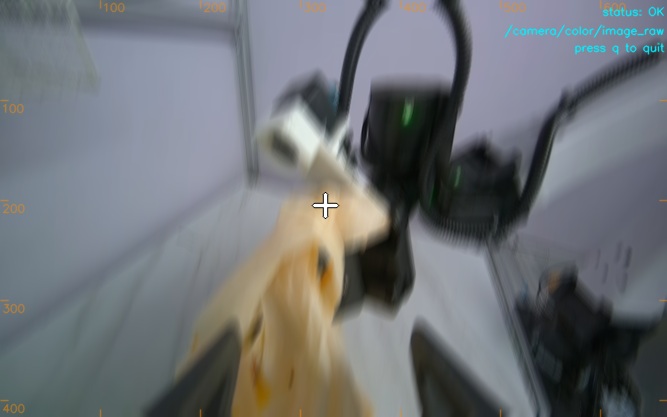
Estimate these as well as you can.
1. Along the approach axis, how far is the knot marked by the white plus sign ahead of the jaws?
2.1 inches
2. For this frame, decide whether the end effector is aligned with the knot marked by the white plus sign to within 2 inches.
yes
